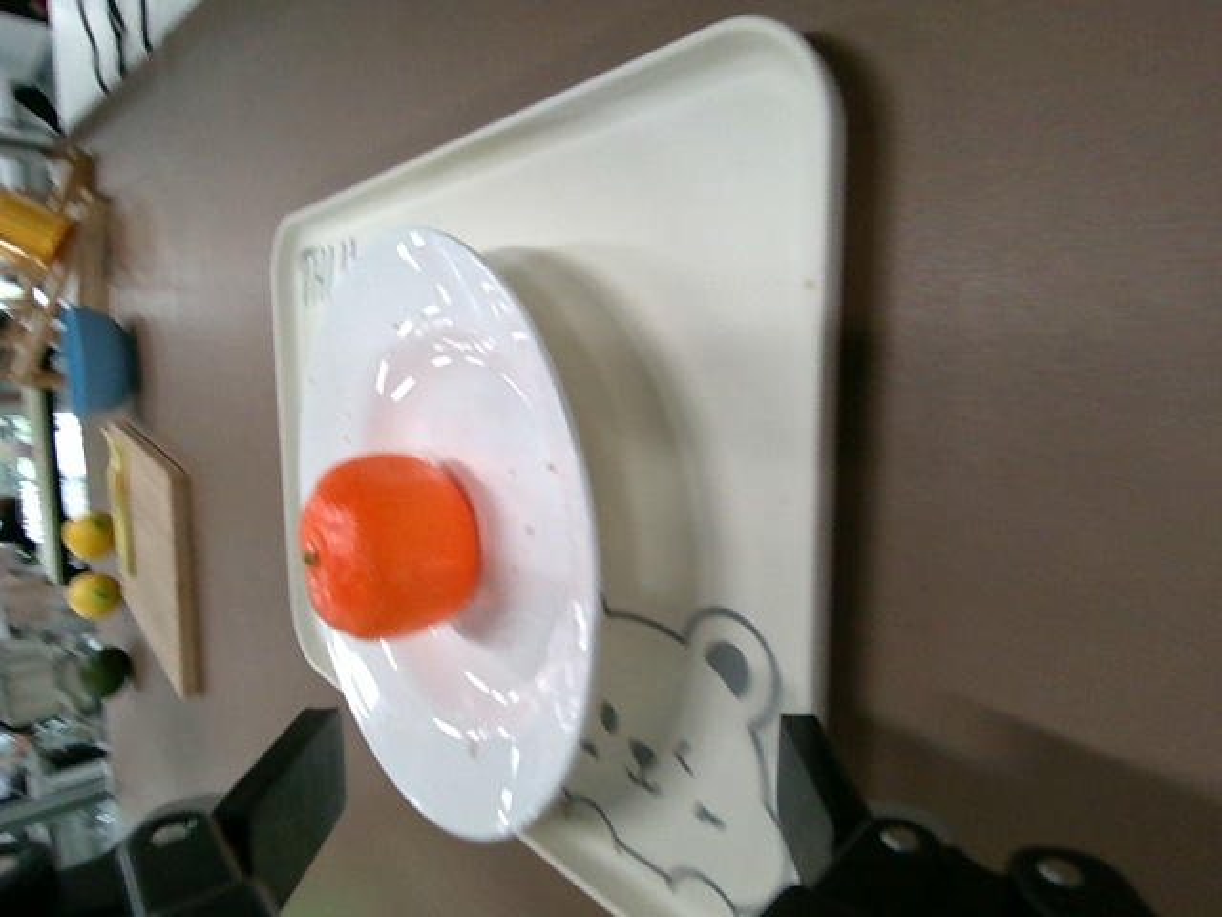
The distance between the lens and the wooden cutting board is 78.3 centimeters.
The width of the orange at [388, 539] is 6.6 centimeters.
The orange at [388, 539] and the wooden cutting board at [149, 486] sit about 66.1 centimeters from each other.
